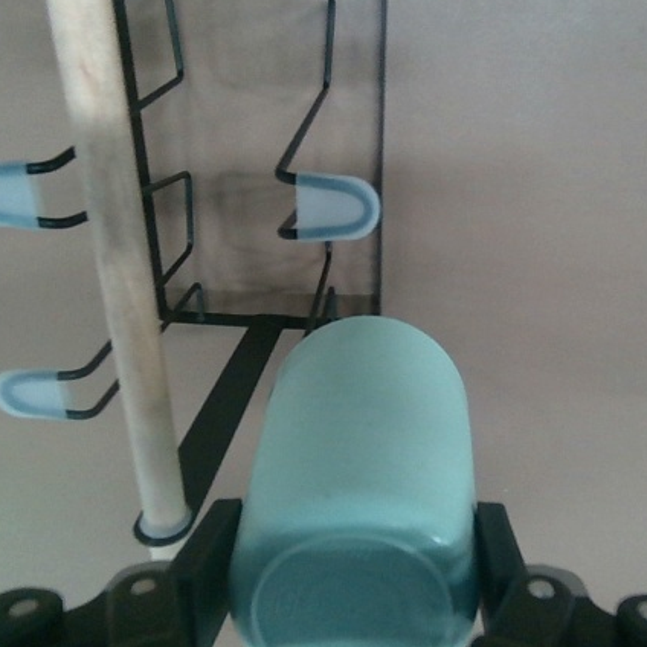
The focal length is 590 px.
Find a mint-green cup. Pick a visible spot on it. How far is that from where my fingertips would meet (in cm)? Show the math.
Where the fingertips would meet: at (363, 530), depth ~ 16.4 cm
Mint-green cup: at (353, 579), depth ~ 12.3 cm
Ahead = object depth - fingertip depth = 12.3 - 16.4 = -4.1 cm
Right of the fingertips ~ 0.1 cm
Down from the fingertips ~ -0.4 cm
Total distance = sqrt(ahead**2 + right**2 + down**2) = sqrt((-4.1)**2 + 0.1**2 + (-0.4)**2) = 4.1 cm
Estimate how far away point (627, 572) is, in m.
0.445
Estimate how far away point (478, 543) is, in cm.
13.6
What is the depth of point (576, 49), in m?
0.290
